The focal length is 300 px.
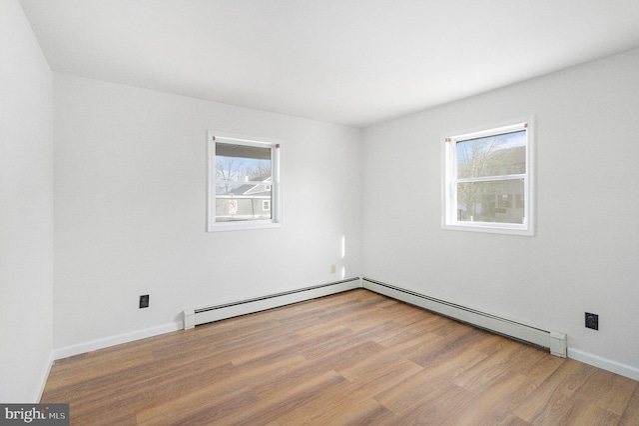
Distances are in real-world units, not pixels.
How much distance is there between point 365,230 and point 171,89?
321 cm

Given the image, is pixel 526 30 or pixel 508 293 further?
pixel 508 293

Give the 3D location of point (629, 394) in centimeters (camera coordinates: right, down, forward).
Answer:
(219, 128, 210)

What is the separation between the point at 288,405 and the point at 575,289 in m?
2.58

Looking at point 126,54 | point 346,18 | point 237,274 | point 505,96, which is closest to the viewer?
point 346,18

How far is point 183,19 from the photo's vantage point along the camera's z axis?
1924 millimetres

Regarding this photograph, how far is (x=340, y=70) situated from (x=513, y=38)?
1306 mm

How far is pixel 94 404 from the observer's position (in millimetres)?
2020

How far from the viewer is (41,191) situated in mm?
2199

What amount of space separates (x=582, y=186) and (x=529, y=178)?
0.40 meters

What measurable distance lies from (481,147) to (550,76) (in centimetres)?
87

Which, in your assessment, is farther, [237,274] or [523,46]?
[237,274]

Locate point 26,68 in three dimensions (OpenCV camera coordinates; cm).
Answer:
(-185, -91, 188)

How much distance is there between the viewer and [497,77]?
9.14 ft

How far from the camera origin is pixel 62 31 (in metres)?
2.03

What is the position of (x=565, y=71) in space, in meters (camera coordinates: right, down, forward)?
(2.16, -1.24, 2.61)

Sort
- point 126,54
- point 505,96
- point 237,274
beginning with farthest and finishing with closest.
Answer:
point 237,274
point 505,96
point 126,54

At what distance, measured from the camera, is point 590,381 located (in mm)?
2260

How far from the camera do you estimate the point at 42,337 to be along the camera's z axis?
2.25 metres

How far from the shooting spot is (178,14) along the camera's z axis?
187cm

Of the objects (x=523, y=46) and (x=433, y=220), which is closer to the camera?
(x=523, y=46)

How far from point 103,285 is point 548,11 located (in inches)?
161

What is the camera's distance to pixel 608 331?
242 cm
